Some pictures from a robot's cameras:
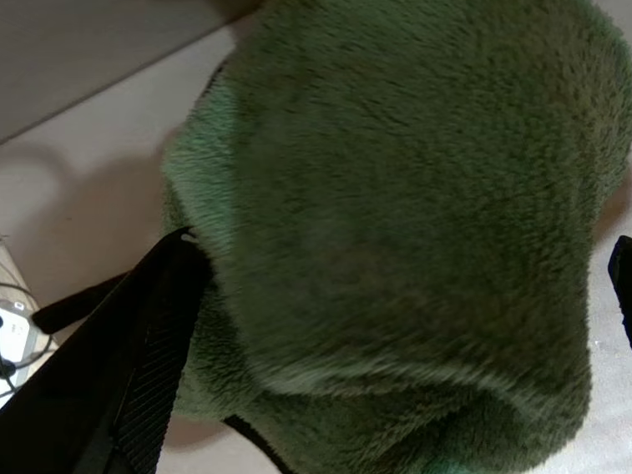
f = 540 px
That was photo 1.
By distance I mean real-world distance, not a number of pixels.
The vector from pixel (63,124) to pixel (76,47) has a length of 40 millimetres.
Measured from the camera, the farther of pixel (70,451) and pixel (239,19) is pixel (239,19).
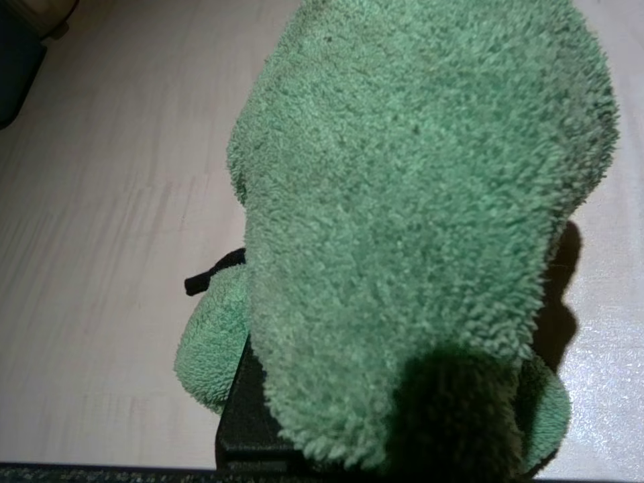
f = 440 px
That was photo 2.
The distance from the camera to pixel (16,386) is 246 millimetres.
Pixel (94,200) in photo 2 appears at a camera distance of 295 millimetres.
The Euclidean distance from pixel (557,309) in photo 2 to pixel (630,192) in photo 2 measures 56 millimetres.
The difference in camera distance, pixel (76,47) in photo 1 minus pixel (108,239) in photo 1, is -37 millimetres.
